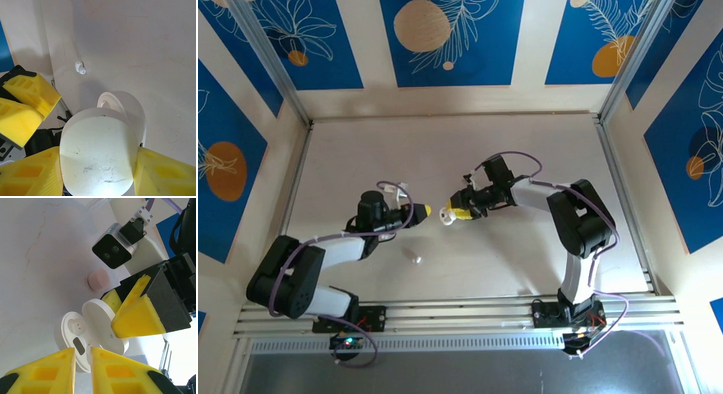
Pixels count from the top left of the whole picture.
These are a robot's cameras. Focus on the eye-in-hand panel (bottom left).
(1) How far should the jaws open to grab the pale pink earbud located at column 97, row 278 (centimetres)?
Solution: 4.0 cm
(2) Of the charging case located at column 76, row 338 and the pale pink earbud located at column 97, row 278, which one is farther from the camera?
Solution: The pale pink earbud
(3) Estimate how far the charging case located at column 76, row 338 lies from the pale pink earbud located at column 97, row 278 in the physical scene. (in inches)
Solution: 7.2 in
